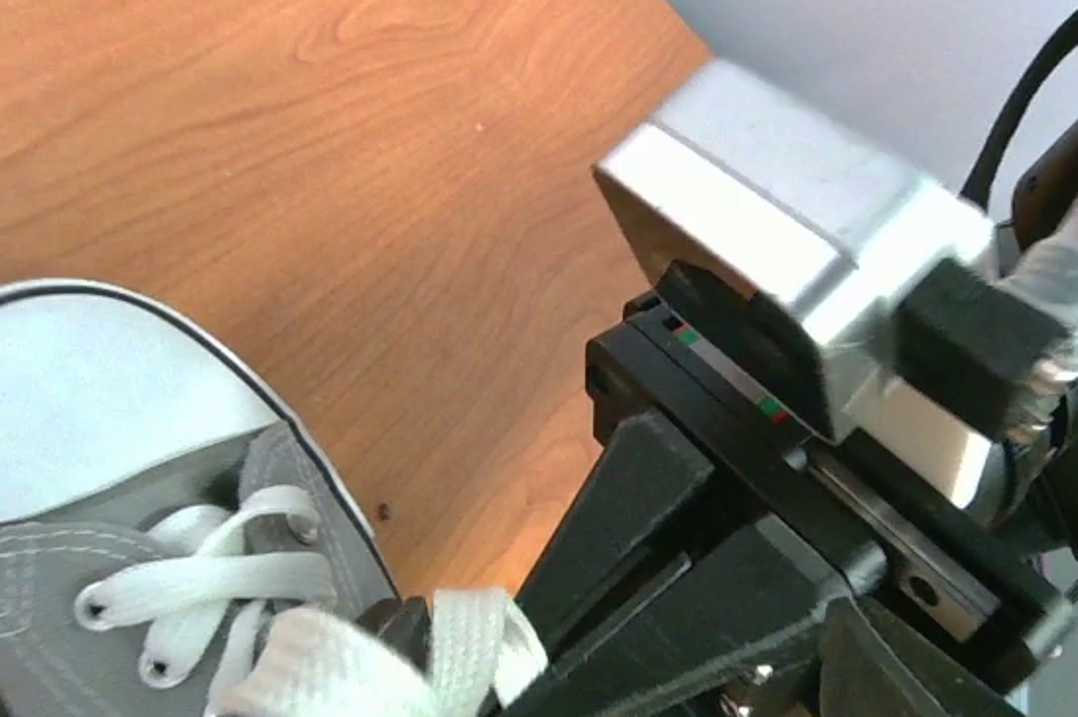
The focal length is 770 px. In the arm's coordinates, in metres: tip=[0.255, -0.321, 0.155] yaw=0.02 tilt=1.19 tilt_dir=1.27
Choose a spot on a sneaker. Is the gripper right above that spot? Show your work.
Sneaker: at (178, 511)
Where the gripper would land: (491, 698)
Error right in the image: about -0.043 m
Error up in the image: about 0.042 m
Image right, in the arm's axes = (cos(yaw), sin(yaw)) = (cos(0.02), sin(0.02)) = (1.000, 0.020)
Image up, in the arm's axes = (-sin(yaw), cos(yaw)) = (-0.020, 1.000)
Move = error right * image right + error up * image up = -0.043 * (1.000, 0.020) + 0.042 * (-0.020, 1.000) = (-0.044, 0.041) m
Goal = tip + move = (0.255, -0.321) + (-0.044, 0.041) = (0.211, -0.280) m
Length of the move = sqrt((-0.044)^2 + 0.041^2) = 0.060 m
Lined up (within 0.02 m)? 0.060 >= 0.02, so no
